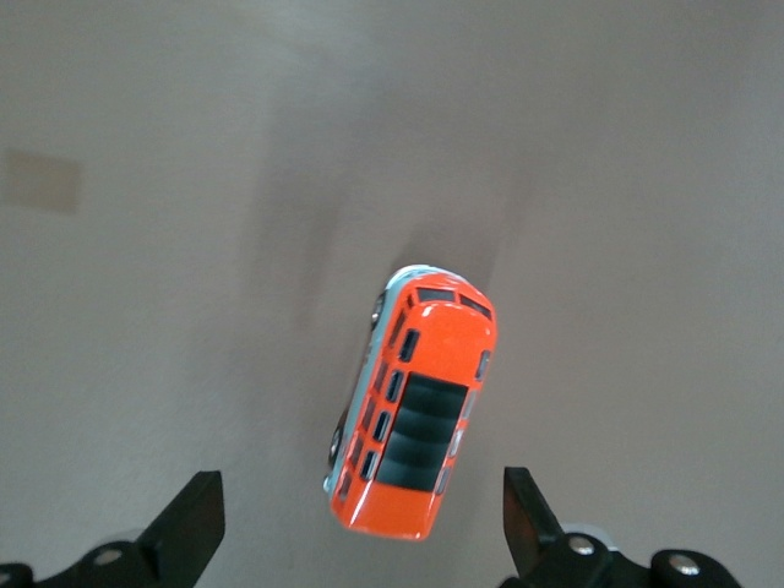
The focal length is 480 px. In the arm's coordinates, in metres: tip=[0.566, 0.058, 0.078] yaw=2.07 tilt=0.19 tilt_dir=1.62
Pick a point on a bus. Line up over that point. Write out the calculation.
Bus: at (417, 415)
Spot straight below the gripper: (353, 422)
Error right in the picture ≈ 0.025 m
Error up in the picture ≈ 0.008 m
Picture right, in the arm's axes = (cos(yaw), sin(yaw)) = (cos(2.07), sin(2.07)) = (-0.479, 0.878)
Picture up, in the arm's axes = (-sin(yaw), cos(yaw)) = (-0.878, -0.479)
Move = error right · picture right + error up · picture up = 0.025 · (-0.479, 0.878) + 0.008 · (-0.878, -0.479) = (-0.019, 0.018) m
Target = tip + move = (0.566, 0.058) + (-0.019, 0.018) = (0.547, 0.076) m
Distance to move = √((-0.019)² + 0.018²) = 0.026 m
Lined up before the move (within 0.02 m)? 0.026 ≥ 0.02, so no
